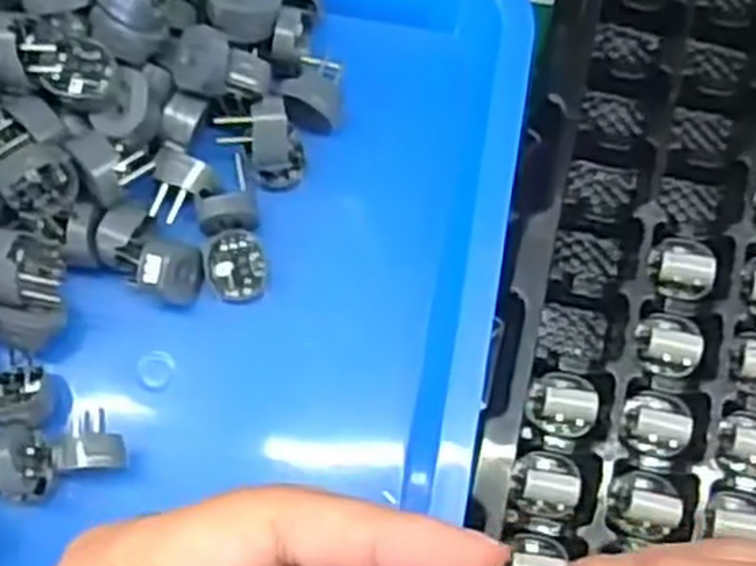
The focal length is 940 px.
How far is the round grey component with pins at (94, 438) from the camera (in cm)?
36.9
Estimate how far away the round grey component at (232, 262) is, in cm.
39.1
